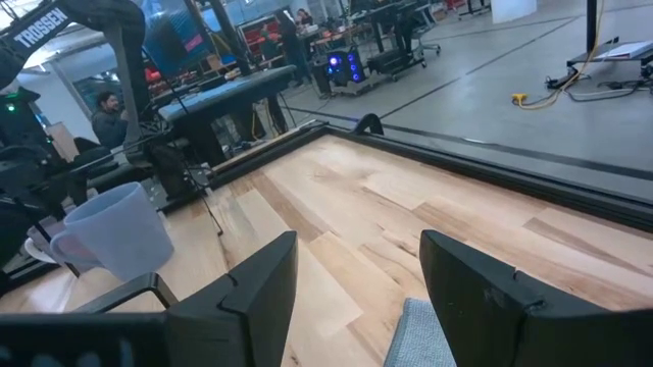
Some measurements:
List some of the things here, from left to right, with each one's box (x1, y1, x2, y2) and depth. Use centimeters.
white mug: [50, 182, 173, 281], 37.7 cm
computer monitor: [140, 0, 211, 76], 102.9 cm
black computer tower: [324, 48, 366, 87], 492.1 cm
gray cloth: [384, 299, 456, 367], 24.3 cm
office chair: [411, 7, 442, 57], 544.6 cm

